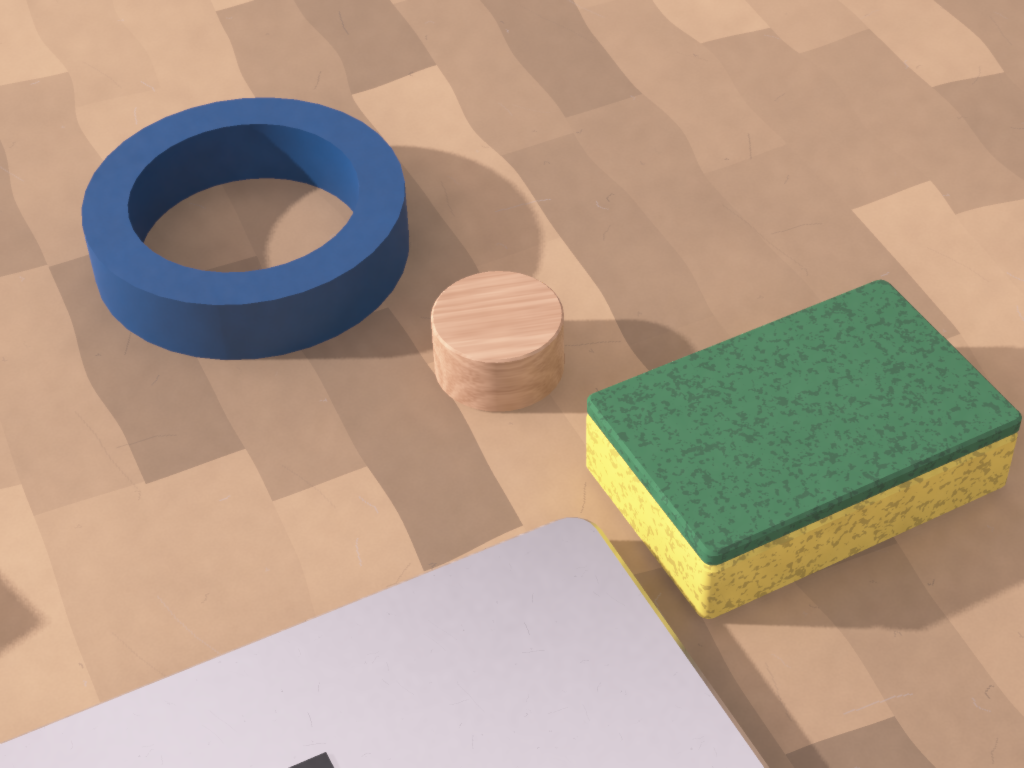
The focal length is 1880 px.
Question: Which is the more distant of the sponge at pixel (798, 445) and the point at (962, 14)?
1: the point at (962, 14)
2: the sponge at pixel (798, 445)
Answer: 1

Question: I need the actual distance from the point at (962, 14) to the sponge at pixel (798, 445), not the on-screen one.
1: 0.055 metres
2: 0.158 metres
3: 0.269 metres
4: 0.093 metres
Answer: 3

Question: Say which is more distant from the camera: the point at (550, 719) or the point at (54, 58).
1: the point at (54, 58)
2: the point at (550, 719)
Answer: 1

